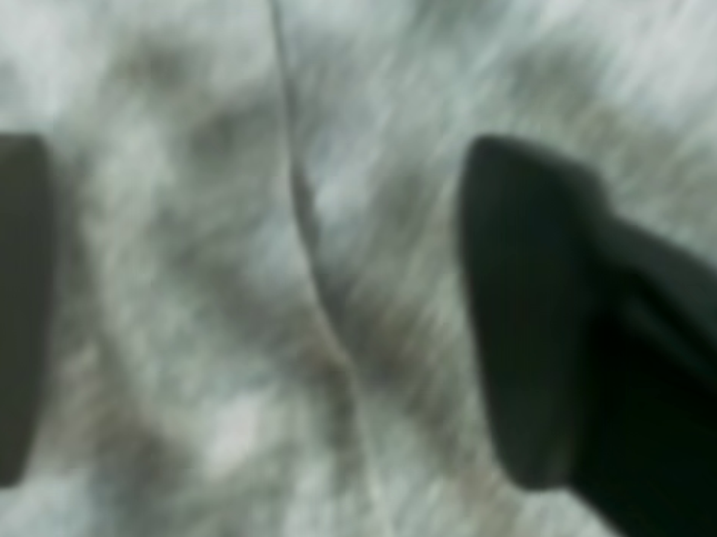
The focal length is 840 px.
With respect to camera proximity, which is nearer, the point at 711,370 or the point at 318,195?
the point at 711,370

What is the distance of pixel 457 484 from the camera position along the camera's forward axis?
0.148 meters

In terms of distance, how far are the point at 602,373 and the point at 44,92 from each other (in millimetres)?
110

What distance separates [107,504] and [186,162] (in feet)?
0.205

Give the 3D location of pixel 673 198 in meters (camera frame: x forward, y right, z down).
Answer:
(0.152, 0.054, -0.012)

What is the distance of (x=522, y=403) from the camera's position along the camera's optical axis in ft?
0.331

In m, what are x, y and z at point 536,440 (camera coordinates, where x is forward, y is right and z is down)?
(0.097, 0.019, 0.019)

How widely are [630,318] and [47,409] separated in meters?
0.104

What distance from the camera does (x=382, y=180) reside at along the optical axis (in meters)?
0.149

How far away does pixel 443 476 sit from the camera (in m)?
0.148

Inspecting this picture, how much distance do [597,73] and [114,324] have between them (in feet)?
0.315

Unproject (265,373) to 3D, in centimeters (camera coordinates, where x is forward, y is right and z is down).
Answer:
(14.7, -1.7, 1.8)

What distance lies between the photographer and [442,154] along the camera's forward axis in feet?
0.492

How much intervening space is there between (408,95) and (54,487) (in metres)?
0.094

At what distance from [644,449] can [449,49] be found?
8.9 cm

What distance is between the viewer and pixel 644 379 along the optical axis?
81mm

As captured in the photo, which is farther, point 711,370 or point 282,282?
point 282,282

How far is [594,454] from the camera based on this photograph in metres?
0.089

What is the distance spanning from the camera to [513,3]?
5.98 inches

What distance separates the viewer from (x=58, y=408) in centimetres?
14.4
